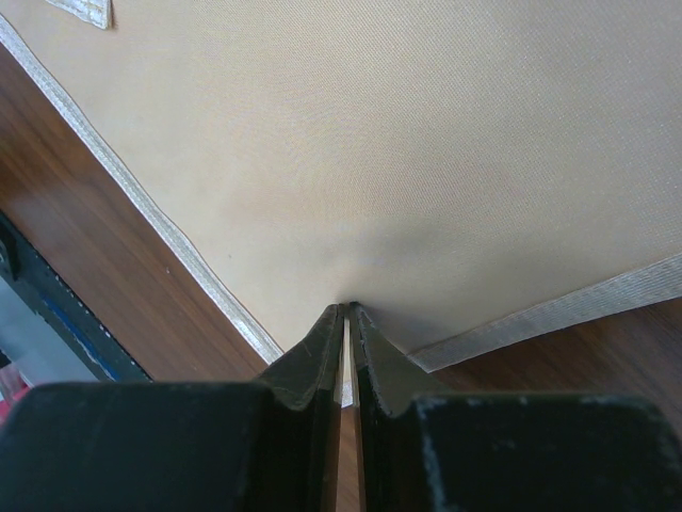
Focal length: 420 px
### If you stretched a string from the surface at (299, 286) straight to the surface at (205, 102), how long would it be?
The direct distance between the surface at (299, 286) and the surface at (205, 102) works out to 74 mm.

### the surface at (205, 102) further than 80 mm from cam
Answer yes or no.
yes

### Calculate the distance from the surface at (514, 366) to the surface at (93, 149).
Measured point to point, the surface at (514, 366) and the surface at (93, 149) are 209 mm apart.

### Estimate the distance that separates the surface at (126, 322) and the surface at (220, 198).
The direct distance between the surface at (126, 322) and the surface at (220, 198) works out to 190 mm.

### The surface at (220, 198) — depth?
Relative to the camera, the surface at (220, 198) sits at a depth of 165 mm.

